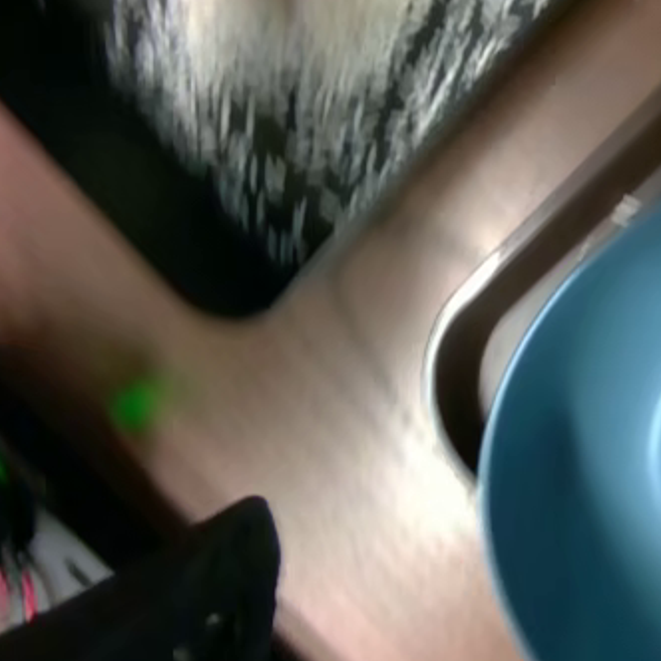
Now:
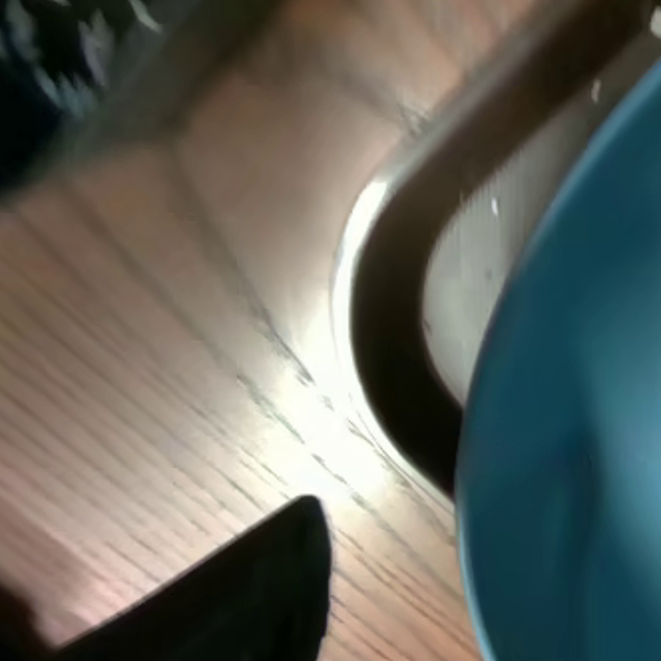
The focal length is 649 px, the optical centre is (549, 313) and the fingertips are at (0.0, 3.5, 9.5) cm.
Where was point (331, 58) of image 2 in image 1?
[429, 225]
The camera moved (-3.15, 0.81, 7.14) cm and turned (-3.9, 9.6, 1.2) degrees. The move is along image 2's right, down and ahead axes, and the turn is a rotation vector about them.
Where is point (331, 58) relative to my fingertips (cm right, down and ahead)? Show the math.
Same point in image 1: (429, 225)
Lens distortion: small
Corrected for the turn = (429, 225) rotated by (3.9, -9.6, -1.2) degrees = (307, 178)
Parallax in y = 178 - 58 = 120 px
Pixels from centre = 178 - 313 = -135 px
Depth = (focal length * move down - pixels from centre * move ahead) / parallax = (649 * 0.81 - (-135) * 7.14) / 120 = (525.69 - (-963.9)) / 120 = 1489.59 / 120 = 12.4 cm
Right of the camera = (x - centre x) * depth / focal length = (331 - 549) * 12.4 / 649 = -4.2 cm
Down from the camera = (y - centre y) * depth / focal length = (58 - 313) * 12.4 / 649 = -4.9 cm
From the fingertips = (right, down, depth) - fingertips = (-4.2, -4.9, 12.4) - (0.0, 3.5, 9.5) = (-4.2, -8.4, 2.9) cm
Would closing now pinch that exact spot? no
